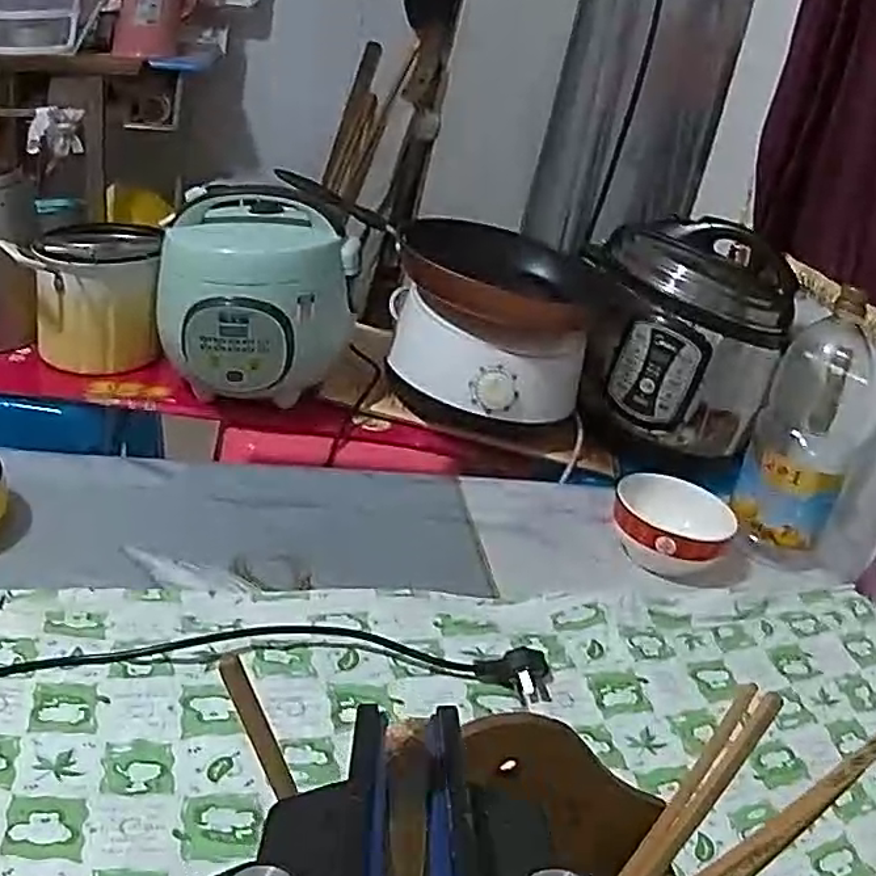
**Question:** Scanning sideways across the image, starting from which edge, left or right, would the red-rimmed bowl seen at (677, 526) turn up sooner?
**Answer:** right

**Question:** If the goal is to get the bottle seen at (815, 420) nearer the photo's vertical midline, should I tap its left or right side?
**Answer:** right

